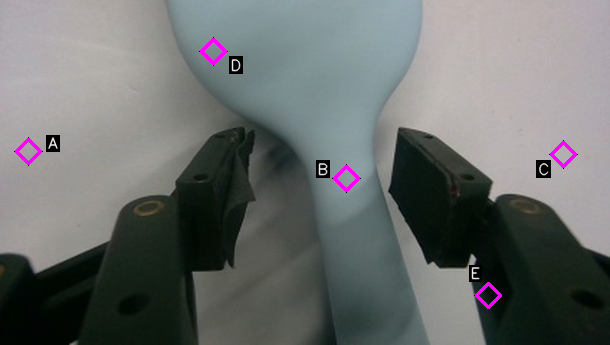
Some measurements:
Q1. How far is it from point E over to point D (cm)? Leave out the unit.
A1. 8.7

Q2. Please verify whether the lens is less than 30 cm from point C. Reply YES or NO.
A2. YES.

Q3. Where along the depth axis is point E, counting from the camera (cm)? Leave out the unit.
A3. 6.7

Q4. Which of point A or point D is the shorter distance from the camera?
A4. point D

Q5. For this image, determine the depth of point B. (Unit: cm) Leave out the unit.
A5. 8.3

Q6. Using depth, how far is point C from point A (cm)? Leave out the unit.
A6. 20.3

